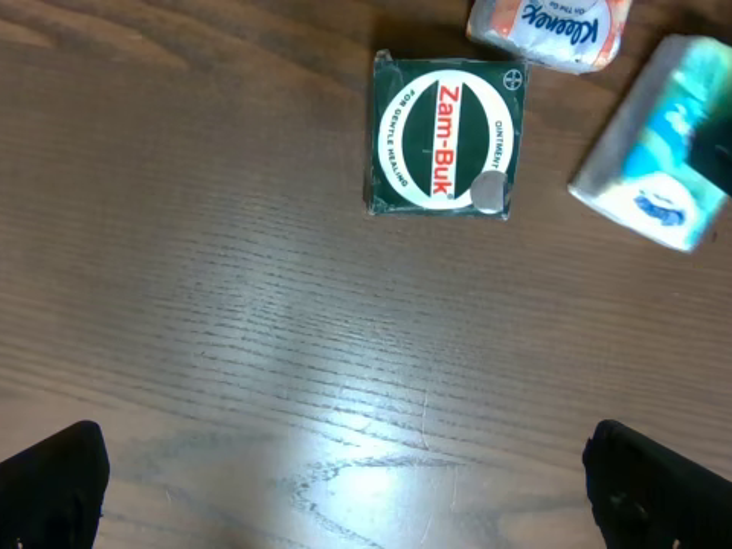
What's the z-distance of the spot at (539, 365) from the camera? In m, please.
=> Close to 0.259 m.
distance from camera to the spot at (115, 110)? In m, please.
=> 0.220 m or so.
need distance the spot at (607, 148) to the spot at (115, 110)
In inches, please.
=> Looks like 8.6 in.
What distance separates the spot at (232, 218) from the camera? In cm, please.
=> I'd say 23.5 cm.
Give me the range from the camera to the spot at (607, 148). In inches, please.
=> I'd say 8.5 in.
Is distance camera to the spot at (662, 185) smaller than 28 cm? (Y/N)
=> Y.
